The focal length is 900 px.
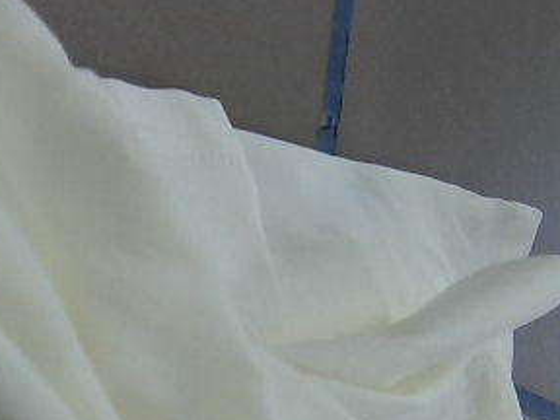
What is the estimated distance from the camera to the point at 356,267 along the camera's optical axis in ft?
0.923

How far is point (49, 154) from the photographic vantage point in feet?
0.625

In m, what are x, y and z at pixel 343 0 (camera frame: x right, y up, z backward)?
(0.020, 0.068, -0.311)

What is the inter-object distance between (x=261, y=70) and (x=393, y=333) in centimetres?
8.8

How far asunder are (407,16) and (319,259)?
0.116 m

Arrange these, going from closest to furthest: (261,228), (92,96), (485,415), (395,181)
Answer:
(92,96)
(261,228)
(395,181)
(485,415)

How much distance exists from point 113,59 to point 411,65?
0.485 feet

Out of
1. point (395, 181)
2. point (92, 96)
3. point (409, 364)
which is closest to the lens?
point (92, 96)

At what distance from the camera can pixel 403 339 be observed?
10.98 inches

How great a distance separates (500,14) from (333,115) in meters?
0.140

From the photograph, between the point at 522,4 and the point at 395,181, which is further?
the point at 522,4

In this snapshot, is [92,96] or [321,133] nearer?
[92,96]

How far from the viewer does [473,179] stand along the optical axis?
0.372 m

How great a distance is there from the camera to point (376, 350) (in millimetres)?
270

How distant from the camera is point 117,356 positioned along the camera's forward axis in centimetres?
19.8

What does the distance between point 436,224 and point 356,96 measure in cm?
5.5

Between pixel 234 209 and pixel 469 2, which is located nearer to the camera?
pixel 234 209

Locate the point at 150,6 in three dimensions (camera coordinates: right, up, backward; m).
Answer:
(-0.033, 0.052, -0.237)

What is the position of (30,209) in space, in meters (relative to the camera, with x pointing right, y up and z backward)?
(-0.052, 0.001, -0.186)

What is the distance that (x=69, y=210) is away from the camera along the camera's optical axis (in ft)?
0.632

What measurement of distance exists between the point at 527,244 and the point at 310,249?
14.3 cm

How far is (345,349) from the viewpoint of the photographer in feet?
0.861

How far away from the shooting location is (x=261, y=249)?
0.251m
